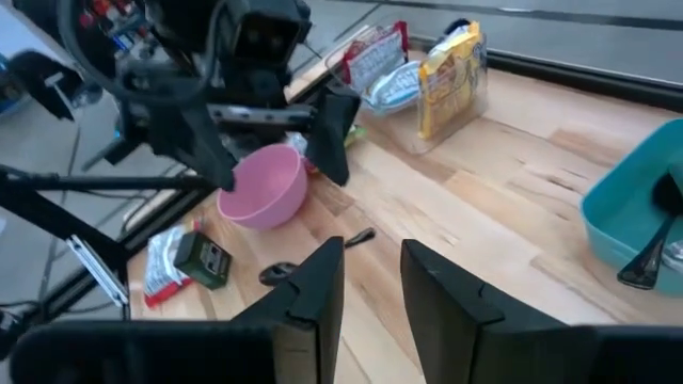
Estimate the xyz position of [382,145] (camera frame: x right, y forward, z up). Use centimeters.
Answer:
(6.7, 57.1, 8.0)

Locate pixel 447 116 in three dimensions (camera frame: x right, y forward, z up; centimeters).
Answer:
(15.0, 49.0, 11.0)

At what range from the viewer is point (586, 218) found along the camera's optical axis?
0.303 m

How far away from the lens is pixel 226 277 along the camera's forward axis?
1.729 ft

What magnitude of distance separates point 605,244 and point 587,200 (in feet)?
0.135

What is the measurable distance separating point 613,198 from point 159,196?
0.788 metres

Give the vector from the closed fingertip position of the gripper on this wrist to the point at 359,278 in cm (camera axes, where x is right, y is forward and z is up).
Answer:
(1.1, 32.1, -8.7)

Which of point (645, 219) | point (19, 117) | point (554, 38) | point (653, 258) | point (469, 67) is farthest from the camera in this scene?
point (19, 117)

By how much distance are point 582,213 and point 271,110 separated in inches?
10.92

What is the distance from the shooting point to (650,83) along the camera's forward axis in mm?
405

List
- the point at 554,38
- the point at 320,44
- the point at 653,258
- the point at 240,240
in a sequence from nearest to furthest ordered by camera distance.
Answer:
1. the point at 653,258
2. the point at 240,240
3. the point at 554,38
4. the point at 320,44

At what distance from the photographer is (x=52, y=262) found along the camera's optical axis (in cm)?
274.5

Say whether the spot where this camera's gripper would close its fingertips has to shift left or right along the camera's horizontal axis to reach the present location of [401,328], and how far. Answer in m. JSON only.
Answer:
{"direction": "right", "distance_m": 0.053}

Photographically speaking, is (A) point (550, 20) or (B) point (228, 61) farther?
(A) point (550, 20)

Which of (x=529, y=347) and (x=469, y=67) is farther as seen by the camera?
(x=469, y=67)

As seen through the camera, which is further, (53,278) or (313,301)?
(53,278)

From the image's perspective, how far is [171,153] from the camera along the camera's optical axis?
23.6 cm

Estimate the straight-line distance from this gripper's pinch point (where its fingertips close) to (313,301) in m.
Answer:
0.047

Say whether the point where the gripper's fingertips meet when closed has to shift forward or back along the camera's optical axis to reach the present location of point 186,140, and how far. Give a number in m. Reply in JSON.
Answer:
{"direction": "forward", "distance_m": 0.115}

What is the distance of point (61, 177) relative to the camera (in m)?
0.569

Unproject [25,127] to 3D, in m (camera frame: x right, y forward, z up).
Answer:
(-4.260, 4.614, 0.897)

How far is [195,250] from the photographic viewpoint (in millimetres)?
490

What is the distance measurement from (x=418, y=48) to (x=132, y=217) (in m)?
0.717

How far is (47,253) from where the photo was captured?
2.872 m

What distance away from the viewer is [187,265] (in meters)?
0.475

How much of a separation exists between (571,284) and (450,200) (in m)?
0.162

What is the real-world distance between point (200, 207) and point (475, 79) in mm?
551
